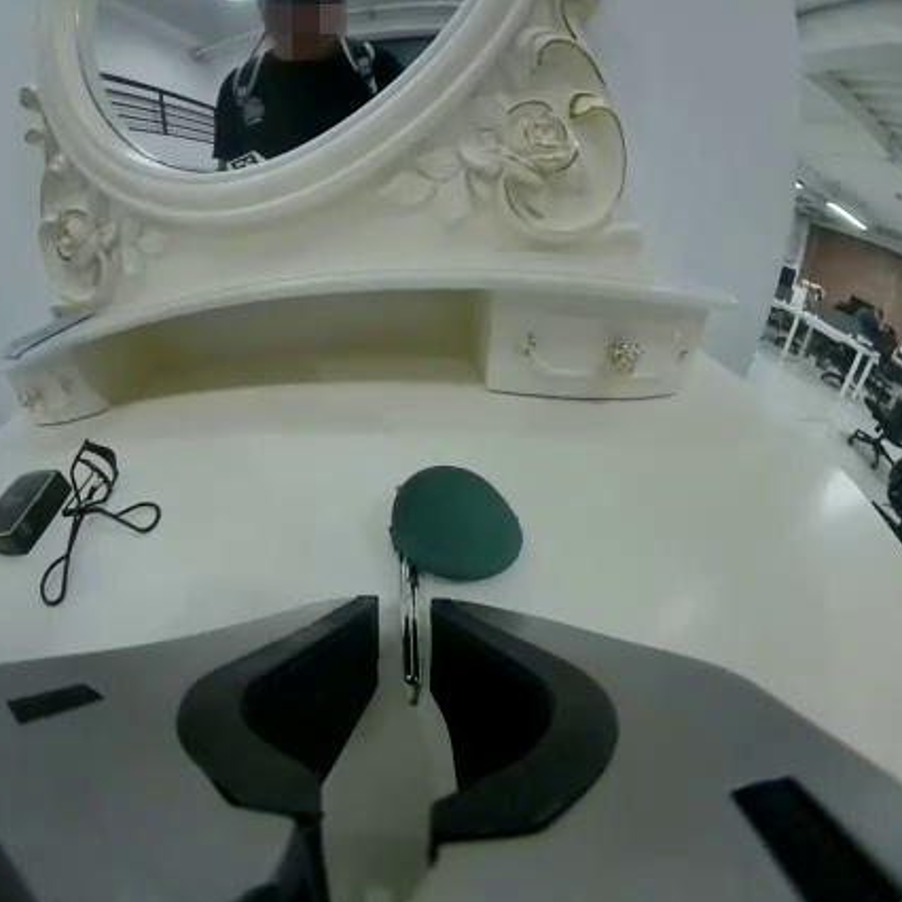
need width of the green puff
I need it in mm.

53 mm

